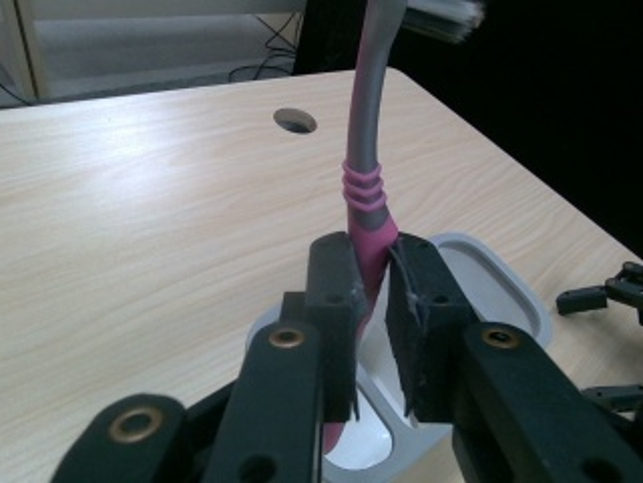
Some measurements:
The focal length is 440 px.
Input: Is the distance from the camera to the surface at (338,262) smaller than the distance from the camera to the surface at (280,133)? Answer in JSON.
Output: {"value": true}
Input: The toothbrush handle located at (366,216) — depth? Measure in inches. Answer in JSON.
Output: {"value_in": 3.8}
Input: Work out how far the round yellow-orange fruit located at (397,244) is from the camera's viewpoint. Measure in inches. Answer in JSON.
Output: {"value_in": null}
